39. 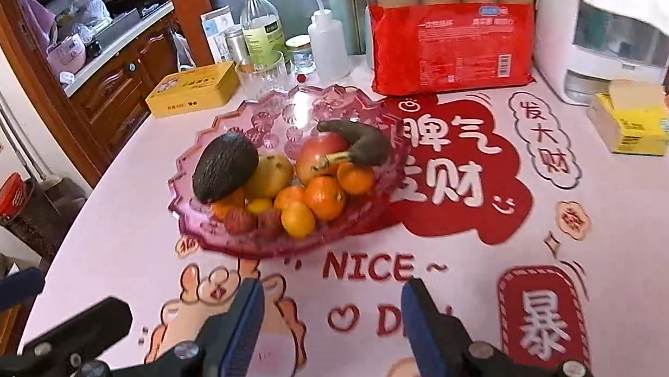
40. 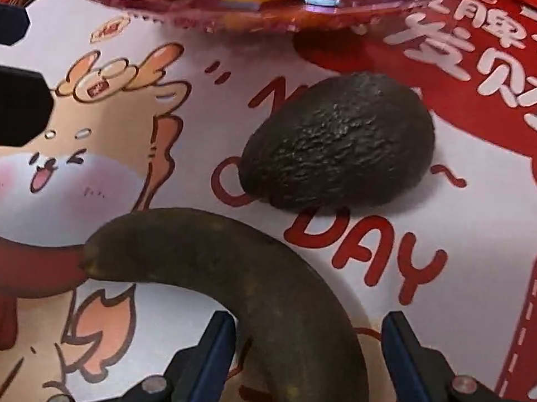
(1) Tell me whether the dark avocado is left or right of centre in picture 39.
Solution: left
